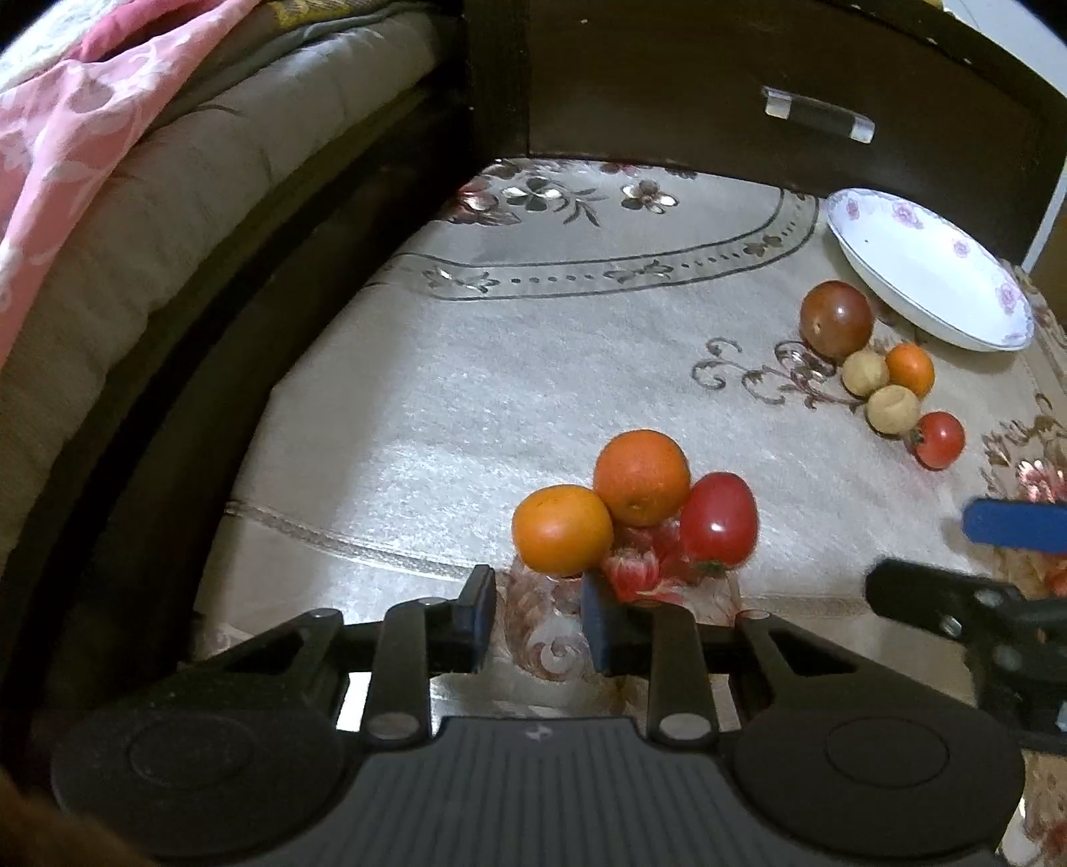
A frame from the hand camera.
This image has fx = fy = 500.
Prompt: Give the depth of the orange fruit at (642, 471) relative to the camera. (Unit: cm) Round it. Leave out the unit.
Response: 16

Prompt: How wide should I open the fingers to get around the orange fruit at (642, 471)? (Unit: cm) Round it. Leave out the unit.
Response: 3

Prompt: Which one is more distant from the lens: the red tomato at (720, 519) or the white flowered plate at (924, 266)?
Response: white flowered plate

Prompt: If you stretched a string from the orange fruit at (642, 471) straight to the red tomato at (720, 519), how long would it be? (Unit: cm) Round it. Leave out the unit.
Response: 3

